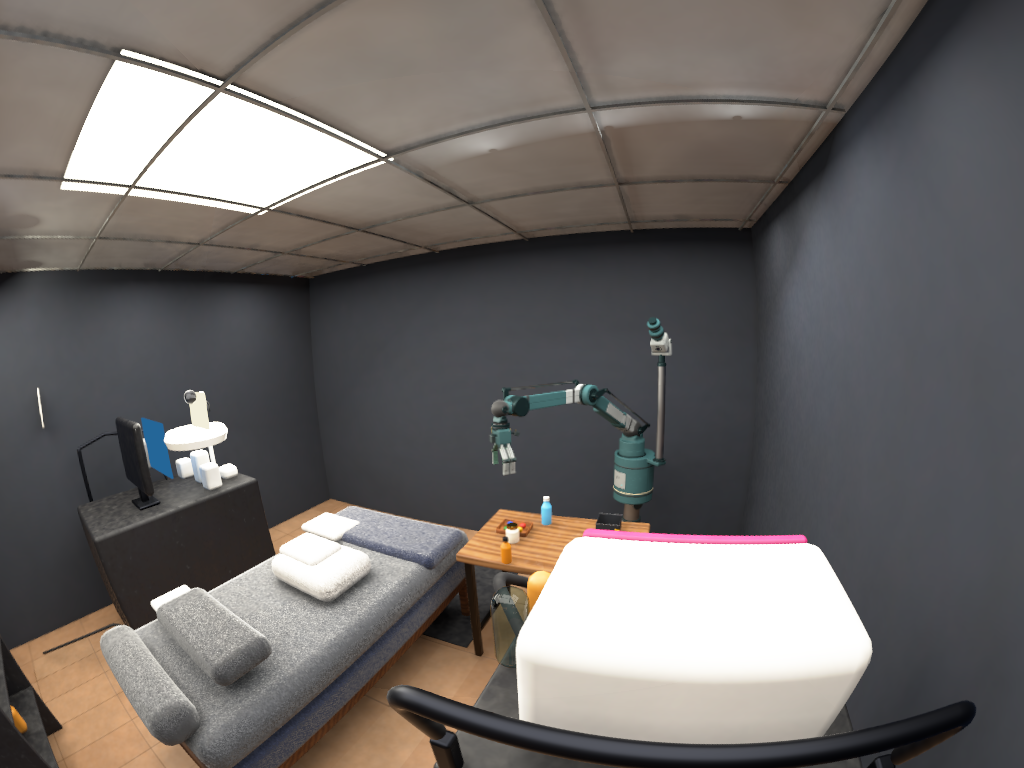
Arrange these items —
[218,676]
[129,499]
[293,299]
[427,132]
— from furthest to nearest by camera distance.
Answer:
[293,299], [129,499], [427,132], [218,676]

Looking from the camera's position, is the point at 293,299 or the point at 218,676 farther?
the point at 293,299

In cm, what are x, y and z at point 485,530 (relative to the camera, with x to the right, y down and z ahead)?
(-15.2, 84.0, 218.8)

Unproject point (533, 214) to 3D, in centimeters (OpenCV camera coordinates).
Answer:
(14.3, -113.0, 250.6)

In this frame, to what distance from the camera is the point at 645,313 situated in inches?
115.83

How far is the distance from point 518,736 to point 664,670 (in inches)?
8.02

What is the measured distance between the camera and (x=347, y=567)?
167.9 centimetres

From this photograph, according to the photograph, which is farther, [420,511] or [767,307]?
[420,511]

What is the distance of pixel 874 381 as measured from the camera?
0.953 m

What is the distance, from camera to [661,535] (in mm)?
666

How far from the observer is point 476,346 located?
11.455 feet

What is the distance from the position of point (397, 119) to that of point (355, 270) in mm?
3002

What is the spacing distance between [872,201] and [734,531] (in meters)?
2.843

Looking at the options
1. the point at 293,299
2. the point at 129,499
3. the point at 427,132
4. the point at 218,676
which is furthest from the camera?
the point at 293,299

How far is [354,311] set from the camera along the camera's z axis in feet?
12.955

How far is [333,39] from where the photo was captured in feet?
2.206

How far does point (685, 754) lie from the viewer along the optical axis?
212mm

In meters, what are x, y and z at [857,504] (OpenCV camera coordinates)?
(1.229, 0.429, 1.004)

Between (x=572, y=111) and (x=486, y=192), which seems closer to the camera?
(x=572, y=111)

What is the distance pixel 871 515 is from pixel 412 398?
3.642m

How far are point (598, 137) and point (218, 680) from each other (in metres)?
2.429

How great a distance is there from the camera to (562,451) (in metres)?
3.337

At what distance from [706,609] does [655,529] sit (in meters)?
3.008
